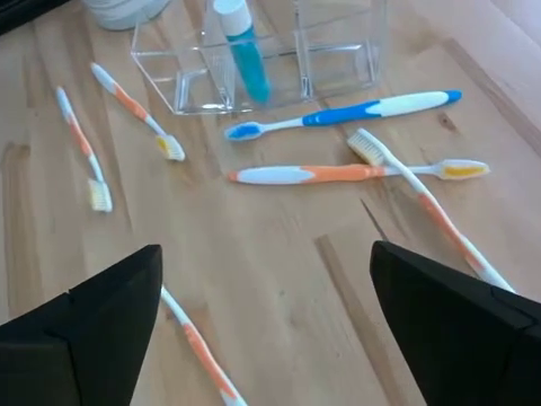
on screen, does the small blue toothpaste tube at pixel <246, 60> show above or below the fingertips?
above

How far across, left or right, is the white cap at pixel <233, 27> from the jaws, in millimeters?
left: 15 mm

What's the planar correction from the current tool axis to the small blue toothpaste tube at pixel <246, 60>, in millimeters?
left: 6 mm and up: 56 mm

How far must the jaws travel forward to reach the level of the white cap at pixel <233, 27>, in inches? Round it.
approx. 8 in

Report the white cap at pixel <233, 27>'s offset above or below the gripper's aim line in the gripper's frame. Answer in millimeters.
up: 78 mm

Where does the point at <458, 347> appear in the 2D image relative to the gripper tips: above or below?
below

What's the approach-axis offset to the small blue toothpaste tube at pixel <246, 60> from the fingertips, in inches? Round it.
approx. 8 in

